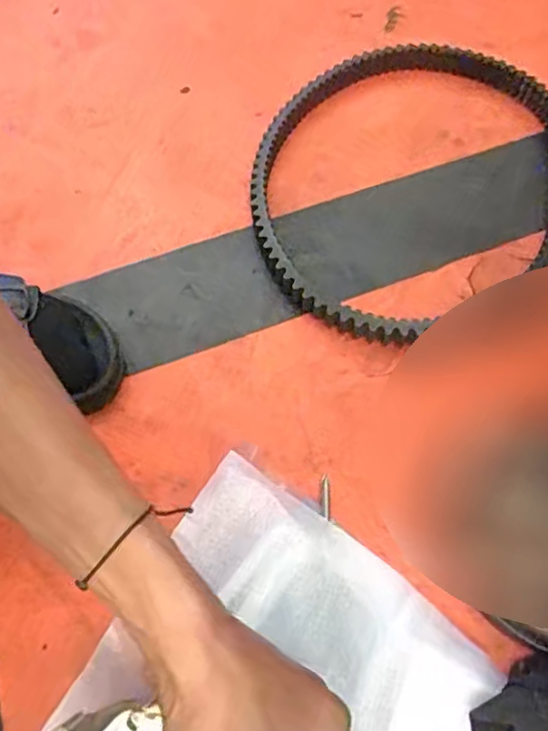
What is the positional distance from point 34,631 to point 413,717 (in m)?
0.246

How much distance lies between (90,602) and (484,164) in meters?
0.498

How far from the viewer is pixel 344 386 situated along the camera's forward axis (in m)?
0.469

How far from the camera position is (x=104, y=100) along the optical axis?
624 mm

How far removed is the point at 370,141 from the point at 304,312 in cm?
23.0

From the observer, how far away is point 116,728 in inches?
10.73

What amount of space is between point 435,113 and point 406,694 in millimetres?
509

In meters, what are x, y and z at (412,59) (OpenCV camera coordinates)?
(0.149, -0.329, 0.631)

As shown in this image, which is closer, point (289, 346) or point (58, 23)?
point (289, 346)

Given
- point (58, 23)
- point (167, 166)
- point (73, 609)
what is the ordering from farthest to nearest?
point (58, 23)
point (167, 166)
point (73, 609)

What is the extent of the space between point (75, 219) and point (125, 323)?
0.134 metres

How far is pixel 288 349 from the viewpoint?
0.486 m

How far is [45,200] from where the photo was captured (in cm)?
57.4

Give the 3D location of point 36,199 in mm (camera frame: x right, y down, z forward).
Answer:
(-228, -160, 578)

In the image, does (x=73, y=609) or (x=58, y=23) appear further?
(x=58, y=23)

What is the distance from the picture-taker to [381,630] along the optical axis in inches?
14.62

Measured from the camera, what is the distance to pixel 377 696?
361mm

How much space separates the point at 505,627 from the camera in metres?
0.381

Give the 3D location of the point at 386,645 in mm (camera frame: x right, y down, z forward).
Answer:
(69, 170, 369)

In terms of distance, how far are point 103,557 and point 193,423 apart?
0.687ft

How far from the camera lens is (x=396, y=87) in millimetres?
600

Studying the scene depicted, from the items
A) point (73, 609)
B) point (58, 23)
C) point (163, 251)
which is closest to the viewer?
point (73, 609)

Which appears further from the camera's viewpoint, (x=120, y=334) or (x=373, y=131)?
(x=373, y=131)
